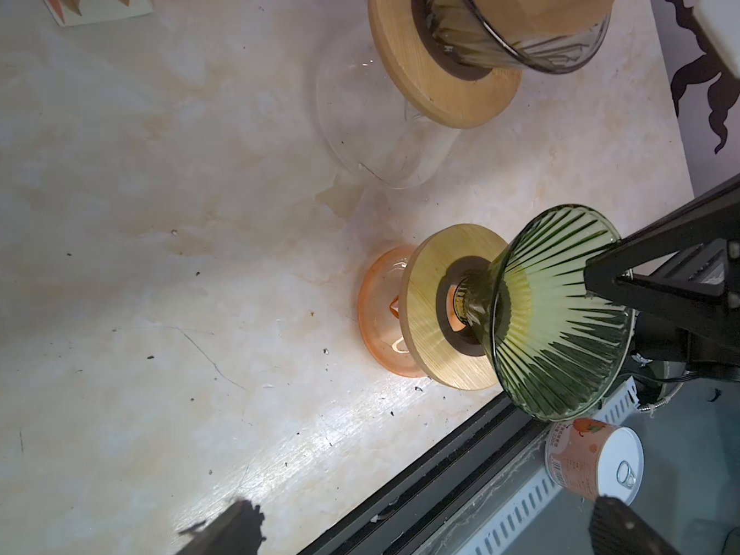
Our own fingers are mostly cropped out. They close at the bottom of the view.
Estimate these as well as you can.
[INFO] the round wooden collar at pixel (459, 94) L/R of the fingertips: right
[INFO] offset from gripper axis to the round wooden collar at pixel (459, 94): right by 1 in / up by 4 in
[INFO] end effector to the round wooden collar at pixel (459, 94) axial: 7 in
